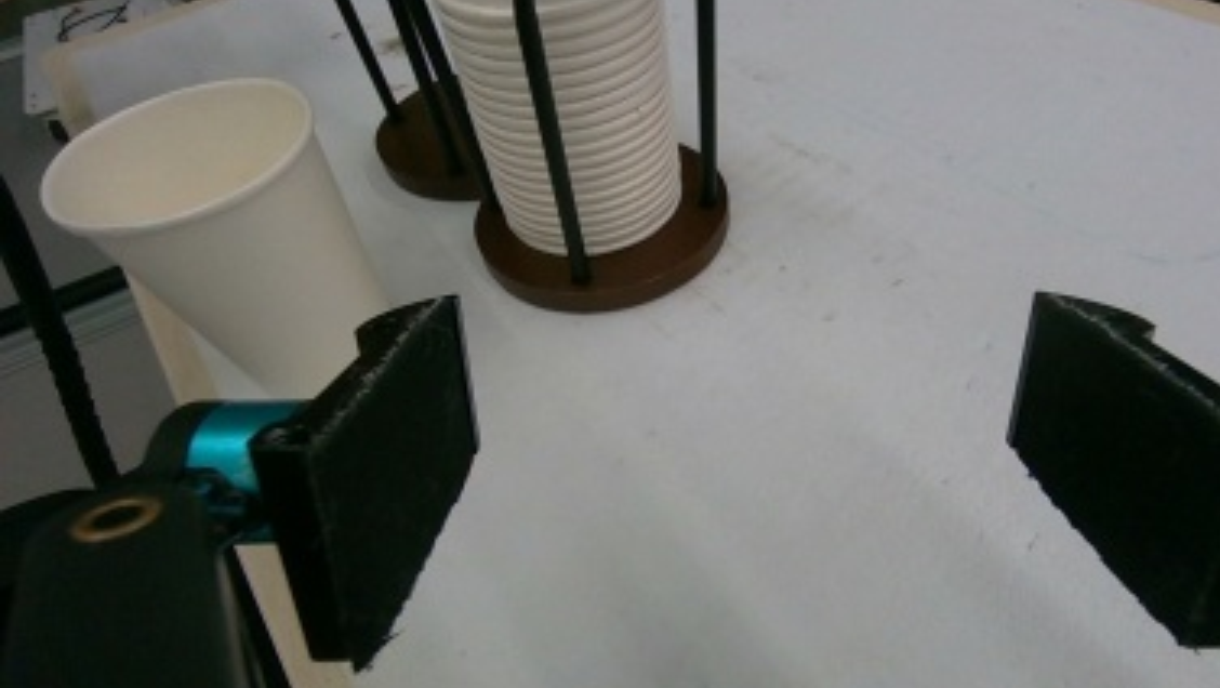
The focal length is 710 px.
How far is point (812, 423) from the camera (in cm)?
23.0
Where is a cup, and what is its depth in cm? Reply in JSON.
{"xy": [209, 228], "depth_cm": 18.5}
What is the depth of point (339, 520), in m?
0.071
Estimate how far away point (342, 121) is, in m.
0.385
